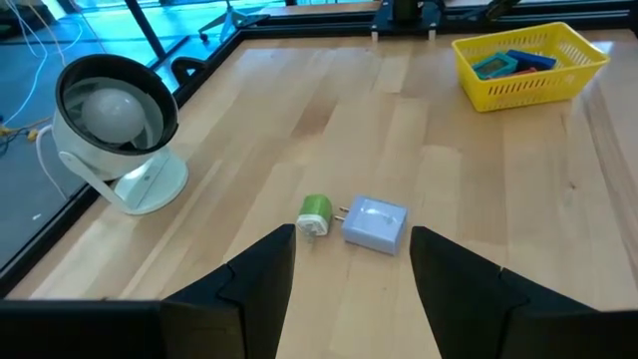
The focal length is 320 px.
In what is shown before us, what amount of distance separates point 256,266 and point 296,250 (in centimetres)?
27.6

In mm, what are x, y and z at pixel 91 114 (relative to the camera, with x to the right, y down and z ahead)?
(-234, -70, 324)

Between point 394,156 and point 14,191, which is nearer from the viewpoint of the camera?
point 394,156

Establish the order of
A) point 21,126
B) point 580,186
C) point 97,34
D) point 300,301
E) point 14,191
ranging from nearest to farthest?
1. point 300,301
2. point 580,186
3. point 14,191
4. point 21,126
5. point 97,34

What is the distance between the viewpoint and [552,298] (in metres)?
0.061

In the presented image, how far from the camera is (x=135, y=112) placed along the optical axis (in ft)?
1.150

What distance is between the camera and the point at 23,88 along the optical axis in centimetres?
293.0

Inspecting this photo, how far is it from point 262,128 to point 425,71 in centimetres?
27.9

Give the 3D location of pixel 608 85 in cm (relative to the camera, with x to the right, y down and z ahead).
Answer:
(38.5, -13.1, 42.9)

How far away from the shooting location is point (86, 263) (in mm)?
381

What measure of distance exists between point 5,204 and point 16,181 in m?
0.201

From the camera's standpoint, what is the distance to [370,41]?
2.054ft

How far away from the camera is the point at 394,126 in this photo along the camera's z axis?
45.0 centimetres

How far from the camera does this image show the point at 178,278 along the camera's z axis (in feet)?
1.134

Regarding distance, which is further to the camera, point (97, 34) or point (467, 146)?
point (97, 34)

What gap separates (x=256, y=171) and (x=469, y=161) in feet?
0.884

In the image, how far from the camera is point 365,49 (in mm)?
608

